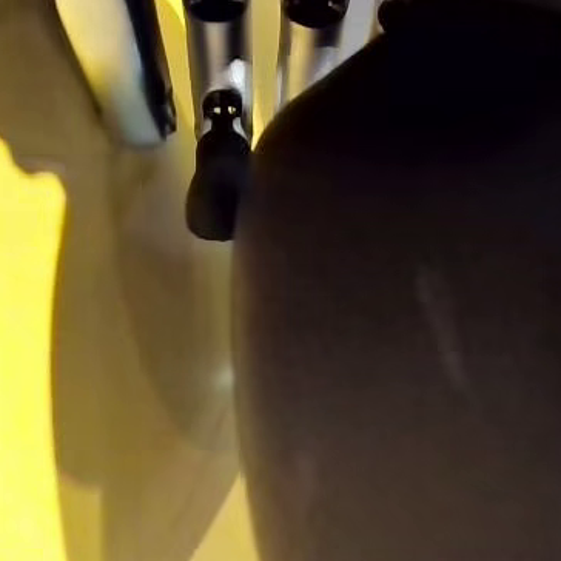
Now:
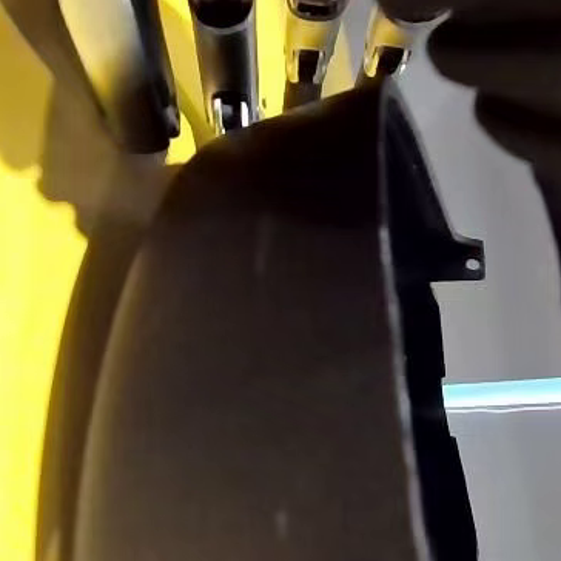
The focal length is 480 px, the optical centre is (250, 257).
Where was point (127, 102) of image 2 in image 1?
on the gripper
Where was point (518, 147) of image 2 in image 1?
on the gripper
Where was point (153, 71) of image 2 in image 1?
on the gripper
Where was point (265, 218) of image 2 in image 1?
moved
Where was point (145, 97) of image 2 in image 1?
on the gripper
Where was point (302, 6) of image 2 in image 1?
on the gripper
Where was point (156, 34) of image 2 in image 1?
on the gripper
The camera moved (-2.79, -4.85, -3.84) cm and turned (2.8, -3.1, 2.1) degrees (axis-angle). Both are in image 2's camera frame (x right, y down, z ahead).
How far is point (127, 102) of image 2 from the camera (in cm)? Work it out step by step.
Match in image 1: it moves with the camera, so can't triangulate
Depth by eye ≈ 10.8 cm
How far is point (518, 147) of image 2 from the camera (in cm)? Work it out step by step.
Match in image 1: it moves with the camera, so can't triangulate
Depth by eye ≈ 6.8 cm
